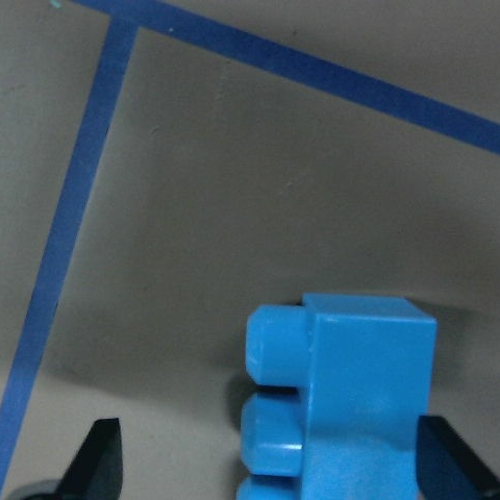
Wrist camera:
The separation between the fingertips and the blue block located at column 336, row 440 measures 22 mm.
